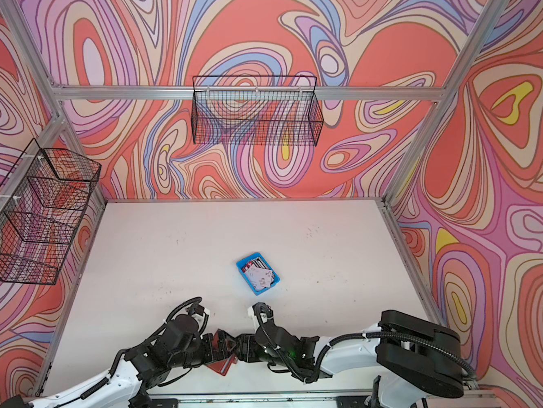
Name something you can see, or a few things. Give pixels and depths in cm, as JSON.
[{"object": "blue plastic tray", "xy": [240, 265], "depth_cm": 100.7}, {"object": "white VIP card", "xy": [261, 278], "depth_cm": 95.5}, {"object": "stack of cards in tray", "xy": [257, 265], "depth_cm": 99.2}]
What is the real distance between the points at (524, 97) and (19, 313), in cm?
134.8
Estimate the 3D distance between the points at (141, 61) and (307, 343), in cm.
89.4
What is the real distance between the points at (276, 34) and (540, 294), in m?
0.895
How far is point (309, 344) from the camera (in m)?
0.670
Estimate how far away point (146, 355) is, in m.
0.617
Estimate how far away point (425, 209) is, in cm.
105.0
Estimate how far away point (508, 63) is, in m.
0.739
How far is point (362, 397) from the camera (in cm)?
76.6
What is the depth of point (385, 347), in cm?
47.2
